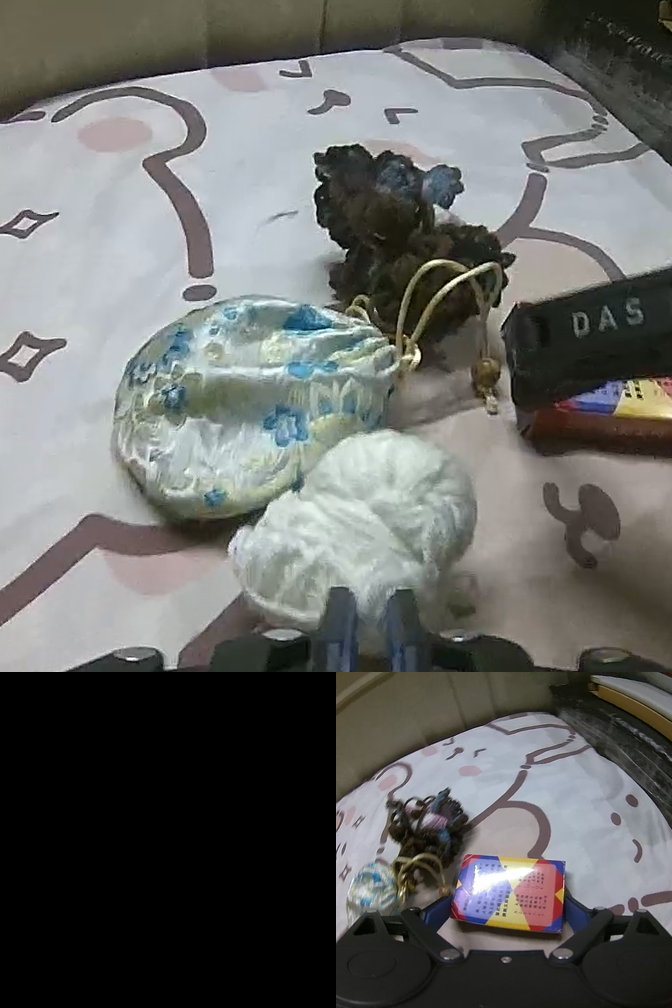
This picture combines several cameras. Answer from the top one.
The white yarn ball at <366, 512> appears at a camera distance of 14.7 centimetres.
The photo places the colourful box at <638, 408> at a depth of 24.8 centimetres.
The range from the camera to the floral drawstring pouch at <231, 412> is 21.6 centimetres.
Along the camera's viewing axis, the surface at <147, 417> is 22.1 centimetres out.
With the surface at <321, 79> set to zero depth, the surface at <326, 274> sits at -15.0 centimetres.
